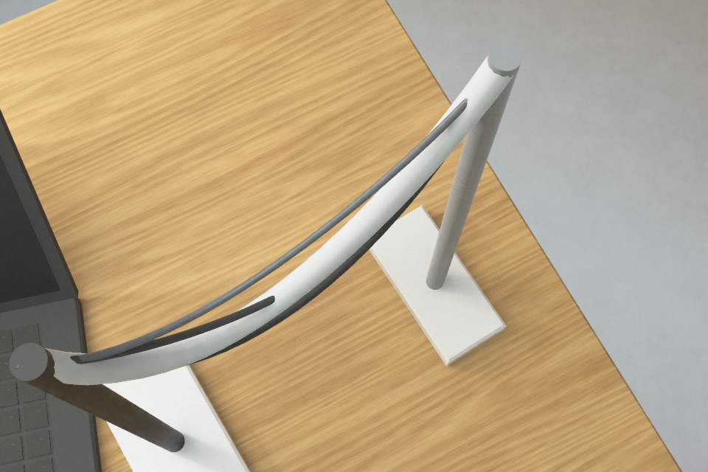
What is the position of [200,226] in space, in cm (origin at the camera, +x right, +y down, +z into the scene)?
(-11.6, -0.7, 67.0)

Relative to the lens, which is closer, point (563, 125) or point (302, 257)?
point (302, 257)

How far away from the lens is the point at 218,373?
634 mm

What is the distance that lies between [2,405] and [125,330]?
0.313ft

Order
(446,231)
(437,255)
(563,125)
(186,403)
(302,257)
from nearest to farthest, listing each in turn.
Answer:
(446,231)
(437,255)
(186,403)
(302,257)
(563,125)

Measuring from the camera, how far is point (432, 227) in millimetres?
654

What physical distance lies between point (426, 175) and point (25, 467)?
376mm

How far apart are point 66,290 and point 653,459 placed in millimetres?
428

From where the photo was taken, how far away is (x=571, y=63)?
160.4 centimetres

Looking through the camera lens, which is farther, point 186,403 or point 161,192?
point 161,192

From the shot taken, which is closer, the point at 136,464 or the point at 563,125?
the point at 136,464

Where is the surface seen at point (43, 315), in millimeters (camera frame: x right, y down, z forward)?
(-221, 57, 636)

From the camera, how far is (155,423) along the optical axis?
0.51 metres

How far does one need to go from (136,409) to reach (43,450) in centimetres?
17.2

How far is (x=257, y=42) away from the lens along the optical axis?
72.1 cm

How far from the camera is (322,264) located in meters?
0.43

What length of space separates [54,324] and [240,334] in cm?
24.4

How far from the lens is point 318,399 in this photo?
62.8 cm

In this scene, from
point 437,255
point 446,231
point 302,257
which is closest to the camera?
point 446,231

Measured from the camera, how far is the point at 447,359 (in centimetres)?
62.3

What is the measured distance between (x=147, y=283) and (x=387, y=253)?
178 mm

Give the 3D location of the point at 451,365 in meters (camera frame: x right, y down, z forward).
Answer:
(0.070, 0.092, 0.636)

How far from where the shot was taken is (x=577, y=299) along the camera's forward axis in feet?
4.80
